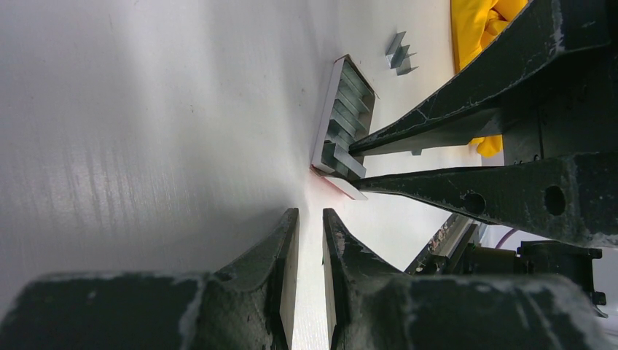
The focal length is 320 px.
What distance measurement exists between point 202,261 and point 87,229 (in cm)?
4.0

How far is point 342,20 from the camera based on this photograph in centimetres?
19.1

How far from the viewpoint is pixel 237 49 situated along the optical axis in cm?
12.6

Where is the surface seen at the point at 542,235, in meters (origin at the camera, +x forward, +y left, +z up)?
(0.085, -0.062, -0.016)

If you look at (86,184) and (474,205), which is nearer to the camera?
(86,184)

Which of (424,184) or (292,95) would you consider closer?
(424,184)

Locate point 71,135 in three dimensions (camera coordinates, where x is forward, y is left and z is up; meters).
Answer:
(0.082, 0.064, 0.010)

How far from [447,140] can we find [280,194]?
84 mm

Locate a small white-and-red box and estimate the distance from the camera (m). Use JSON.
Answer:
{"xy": [329, 109], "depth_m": 0.171}

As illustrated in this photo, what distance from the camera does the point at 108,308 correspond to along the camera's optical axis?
0.031 m

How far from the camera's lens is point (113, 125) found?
0.294 ft

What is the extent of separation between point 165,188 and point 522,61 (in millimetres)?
116

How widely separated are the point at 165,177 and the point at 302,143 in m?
0.073

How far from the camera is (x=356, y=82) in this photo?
19.0cm

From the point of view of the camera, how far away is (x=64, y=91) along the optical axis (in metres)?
0.080

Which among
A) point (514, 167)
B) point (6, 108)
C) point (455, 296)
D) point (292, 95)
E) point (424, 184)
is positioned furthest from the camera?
point (292, 95)

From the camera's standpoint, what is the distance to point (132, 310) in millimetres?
31

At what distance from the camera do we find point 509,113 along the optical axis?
0.386 ft
